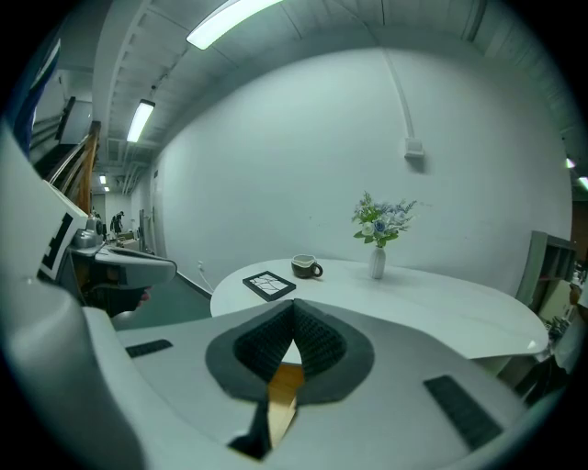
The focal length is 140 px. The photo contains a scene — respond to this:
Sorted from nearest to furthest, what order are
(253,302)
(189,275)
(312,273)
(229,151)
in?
(253,302) < (312,273) < (229,151) < (189,275)

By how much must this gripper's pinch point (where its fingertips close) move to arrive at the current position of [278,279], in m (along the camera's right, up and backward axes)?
(-0.047, -0.111, -0.371)

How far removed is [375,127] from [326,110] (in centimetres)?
29.3

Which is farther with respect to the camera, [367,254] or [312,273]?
[367,254]

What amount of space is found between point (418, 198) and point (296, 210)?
636 millimetres

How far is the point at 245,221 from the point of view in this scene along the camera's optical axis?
0.957 metres

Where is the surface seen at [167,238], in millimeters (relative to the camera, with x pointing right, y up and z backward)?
(-1990, -76, -1742)

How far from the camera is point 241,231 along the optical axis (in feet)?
3.241

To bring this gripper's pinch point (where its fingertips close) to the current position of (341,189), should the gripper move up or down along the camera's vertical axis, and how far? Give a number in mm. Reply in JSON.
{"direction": "up", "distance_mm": 277}

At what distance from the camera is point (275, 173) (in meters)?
0.814

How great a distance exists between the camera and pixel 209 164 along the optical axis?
1.087m

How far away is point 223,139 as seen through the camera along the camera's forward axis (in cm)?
98.5

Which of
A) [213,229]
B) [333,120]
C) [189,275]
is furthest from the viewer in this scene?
[189,275]

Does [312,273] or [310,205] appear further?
[310,205]

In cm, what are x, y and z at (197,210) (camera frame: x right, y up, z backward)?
(-96.8, 22.9, -122.9)

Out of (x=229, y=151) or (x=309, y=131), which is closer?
(x=309, y=131)

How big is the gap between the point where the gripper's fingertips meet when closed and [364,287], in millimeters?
430

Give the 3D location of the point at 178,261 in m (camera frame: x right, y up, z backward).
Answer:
(-1.641, -0.396, -1.624)

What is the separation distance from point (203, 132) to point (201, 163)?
370 millimetres

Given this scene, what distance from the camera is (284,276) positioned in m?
0.521

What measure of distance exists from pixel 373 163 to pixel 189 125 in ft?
6.926

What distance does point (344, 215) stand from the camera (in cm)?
67.9

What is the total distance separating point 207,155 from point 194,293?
1.582 m

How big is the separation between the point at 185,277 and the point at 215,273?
0.852 meters

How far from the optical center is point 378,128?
543mm

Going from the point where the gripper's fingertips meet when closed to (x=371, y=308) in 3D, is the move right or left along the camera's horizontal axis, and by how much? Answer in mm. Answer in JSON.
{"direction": "right", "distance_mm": 218}

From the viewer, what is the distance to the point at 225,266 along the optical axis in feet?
3.694
